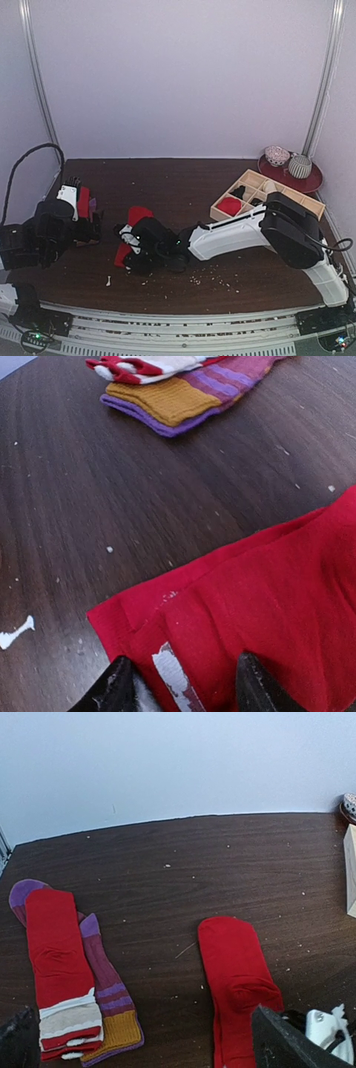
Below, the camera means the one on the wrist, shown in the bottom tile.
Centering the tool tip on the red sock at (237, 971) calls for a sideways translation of 0.11 m to the right.
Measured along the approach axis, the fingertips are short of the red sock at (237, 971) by 0.16 m.
